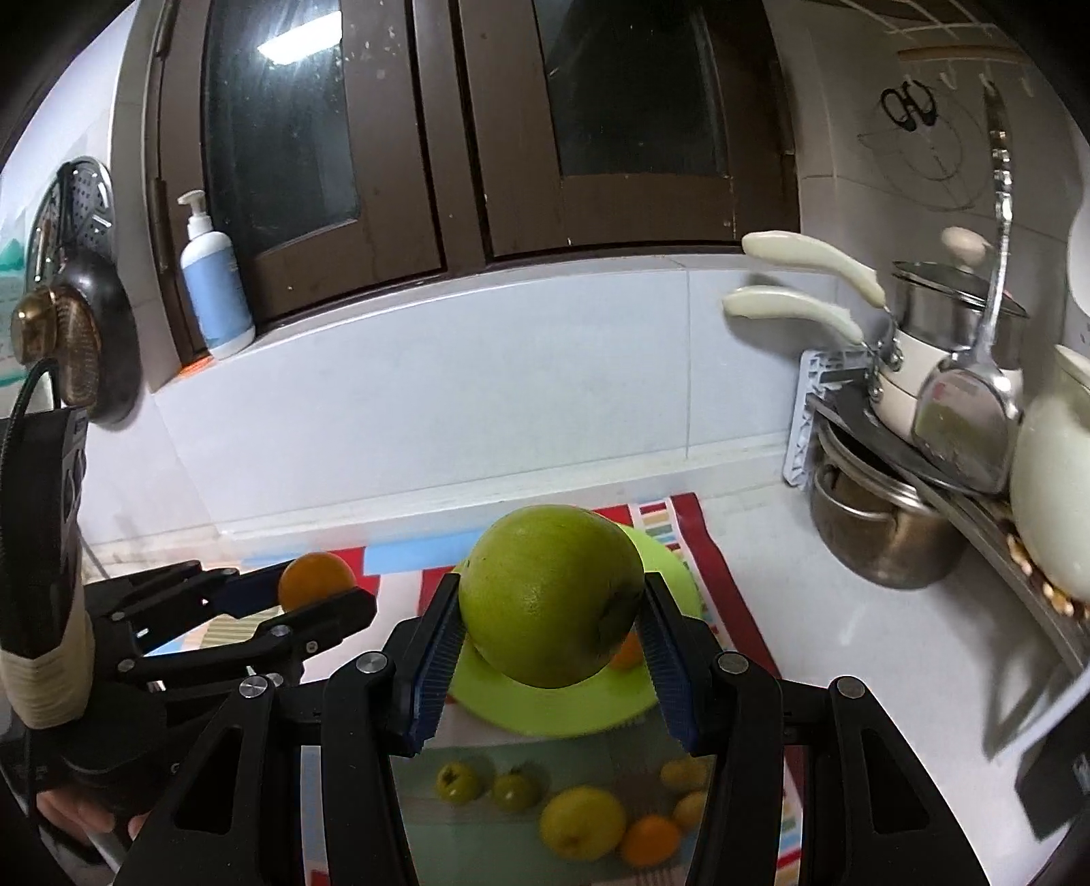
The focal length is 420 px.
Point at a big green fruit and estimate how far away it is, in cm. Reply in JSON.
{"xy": [550, 585], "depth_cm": 9.0}
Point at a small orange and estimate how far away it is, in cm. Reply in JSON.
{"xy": [315, 576], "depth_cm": 15.1}
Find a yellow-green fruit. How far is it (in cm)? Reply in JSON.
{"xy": [584, 822], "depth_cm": 16.0}
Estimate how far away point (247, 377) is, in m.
0.33
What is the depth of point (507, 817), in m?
0.20
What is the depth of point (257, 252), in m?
0.33
